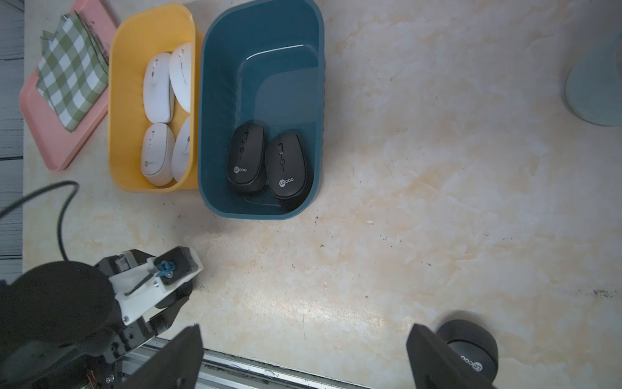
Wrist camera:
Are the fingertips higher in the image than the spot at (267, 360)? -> Yes.
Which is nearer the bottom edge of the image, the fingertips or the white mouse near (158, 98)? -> The fingertips.
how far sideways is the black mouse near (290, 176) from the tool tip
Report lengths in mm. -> Left by 23 mm.
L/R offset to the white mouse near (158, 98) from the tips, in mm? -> Left by 240 mm.
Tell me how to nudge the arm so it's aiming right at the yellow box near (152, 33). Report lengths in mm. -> Left by 238 mm / up by 157 mm.
